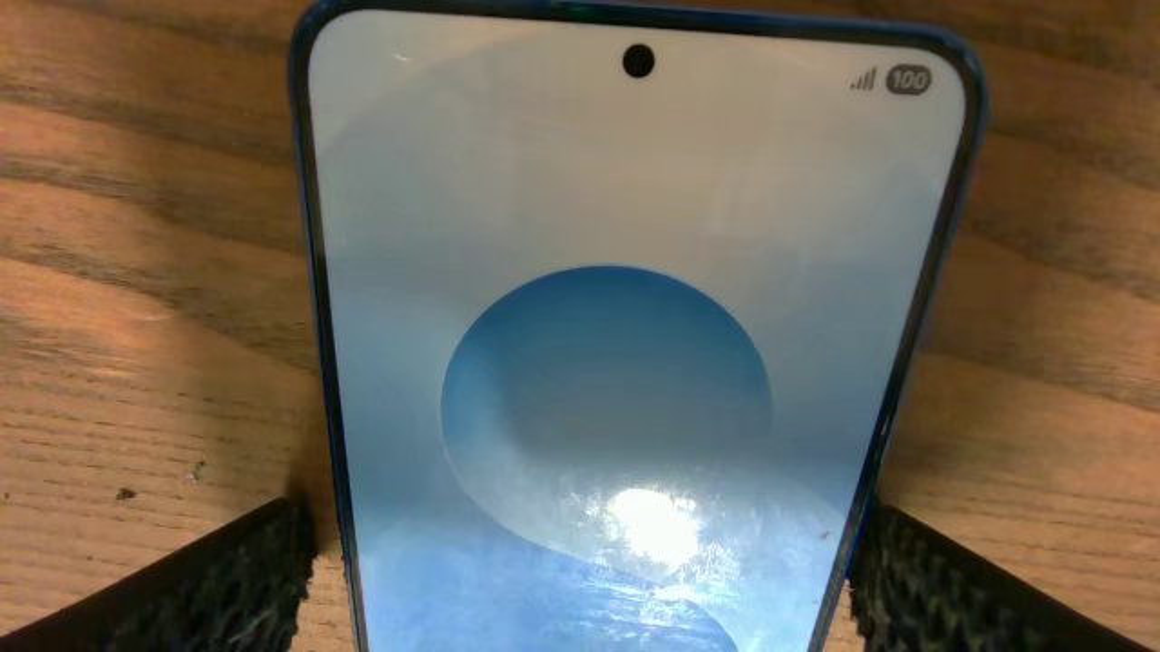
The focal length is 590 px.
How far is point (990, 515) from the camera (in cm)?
9.4
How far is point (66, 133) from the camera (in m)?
0.073
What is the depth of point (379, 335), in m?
0.075
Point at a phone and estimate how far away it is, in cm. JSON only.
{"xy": [635, 191], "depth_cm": 6.8}
